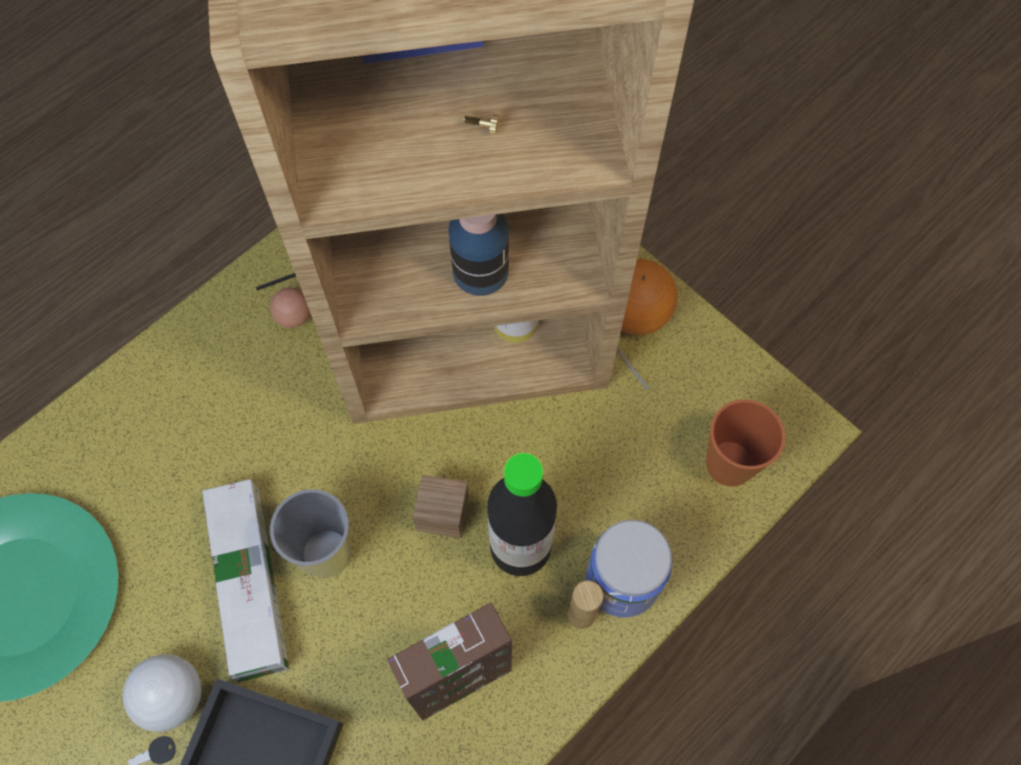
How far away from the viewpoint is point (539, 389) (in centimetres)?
107.3

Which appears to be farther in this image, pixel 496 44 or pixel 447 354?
pixel 447 354

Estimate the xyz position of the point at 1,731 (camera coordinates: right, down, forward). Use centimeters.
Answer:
(-46.5, 31.9, 95.6)

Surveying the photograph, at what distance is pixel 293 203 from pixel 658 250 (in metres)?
1.352

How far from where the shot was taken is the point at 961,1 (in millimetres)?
2223

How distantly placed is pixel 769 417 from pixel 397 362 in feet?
1.240

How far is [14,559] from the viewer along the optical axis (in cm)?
101.5

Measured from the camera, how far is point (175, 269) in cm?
196.4

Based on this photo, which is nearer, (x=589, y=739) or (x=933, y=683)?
(x=933, y=683)

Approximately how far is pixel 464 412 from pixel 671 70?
517mm

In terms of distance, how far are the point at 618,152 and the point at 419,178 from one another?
0.145m

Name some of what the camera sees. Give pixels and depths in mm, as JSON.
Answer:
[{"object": "ball", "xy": [162, 693], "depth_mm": 906}]

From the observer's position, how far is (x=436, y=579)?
3.318ft

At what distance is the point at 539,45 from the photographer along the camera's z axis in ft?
2.604

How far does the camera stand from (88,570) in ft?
3.295

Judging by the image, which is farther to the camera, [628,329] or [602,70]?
[628,329]

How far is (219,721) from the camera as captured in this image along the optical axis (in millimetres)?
956

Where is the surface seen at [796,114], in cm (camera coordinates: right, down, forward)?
(57.6, -54.0, 210.6)
